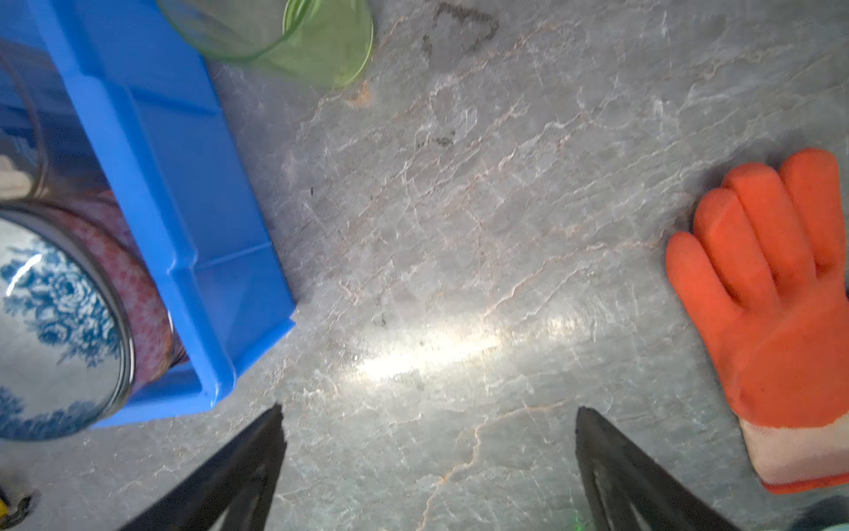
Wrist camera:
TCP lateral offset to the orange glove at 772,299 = Right by 0.208 m
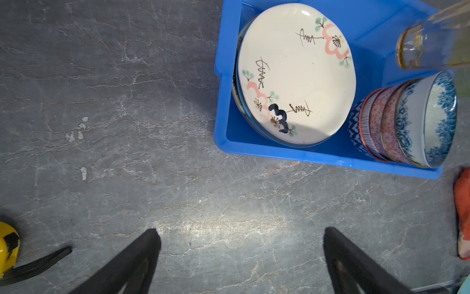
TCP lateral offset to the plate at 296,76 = Right by 0.098 m
